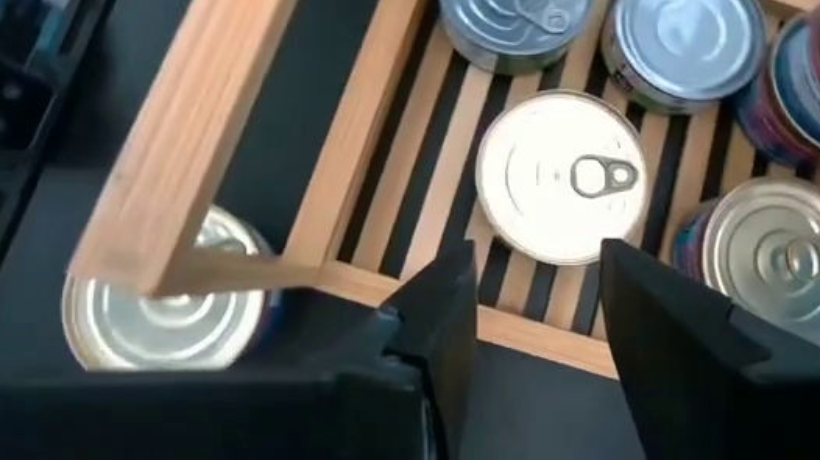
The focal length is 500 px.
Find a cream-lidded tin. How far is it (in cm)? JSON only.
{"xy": [561, 180], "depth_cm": 24.2}
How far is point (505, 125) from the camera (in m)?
0.247
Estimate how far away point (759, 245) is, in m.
0.226
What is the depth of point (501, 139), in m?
0.245
